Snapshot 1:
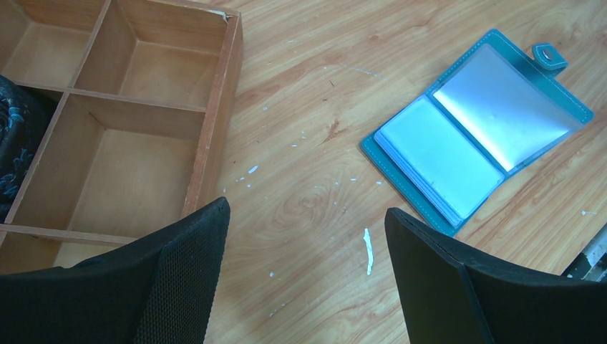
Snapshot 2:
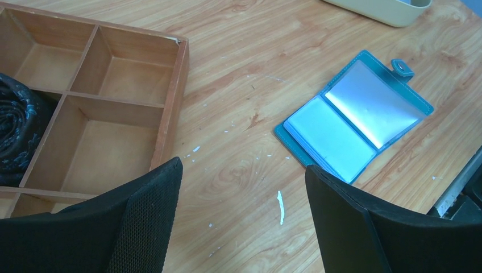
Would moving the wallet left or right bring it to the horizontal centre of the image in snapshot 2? left
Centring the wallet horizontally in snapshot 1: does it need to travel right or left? left
